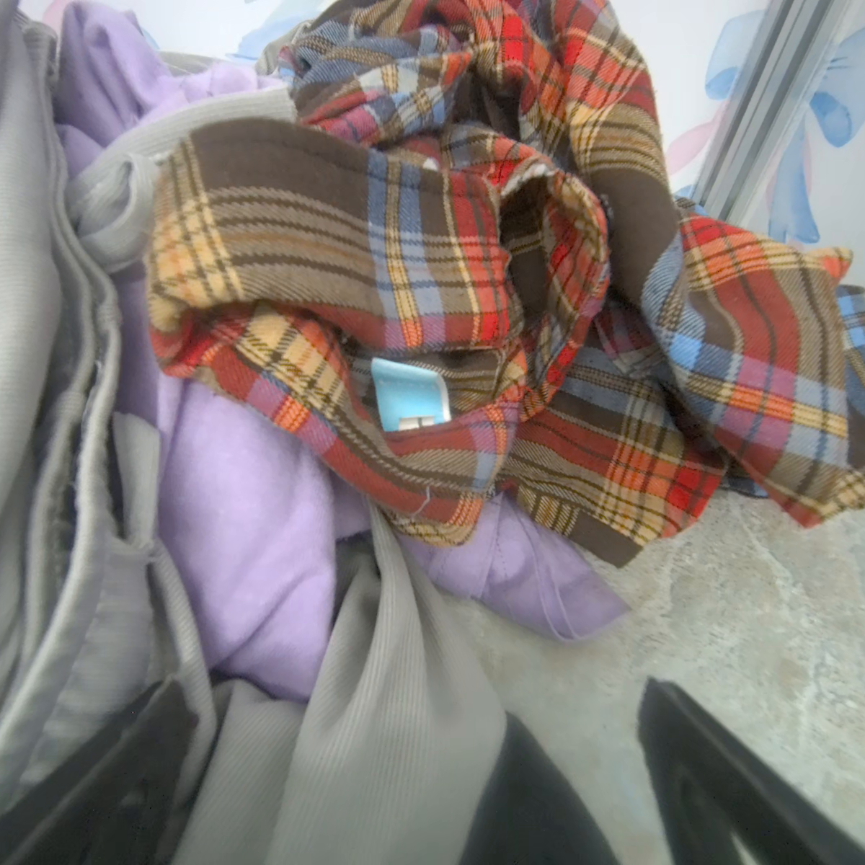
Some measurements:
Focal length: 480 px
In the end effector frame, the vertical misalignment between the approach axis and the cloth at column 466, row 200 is 80 millimeters up.
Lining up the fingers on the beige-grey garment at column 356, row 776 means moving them 9 millimeters left and 4 millimeters down.
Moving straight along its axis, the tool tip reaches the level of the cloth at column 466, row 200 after 97 millimeters.
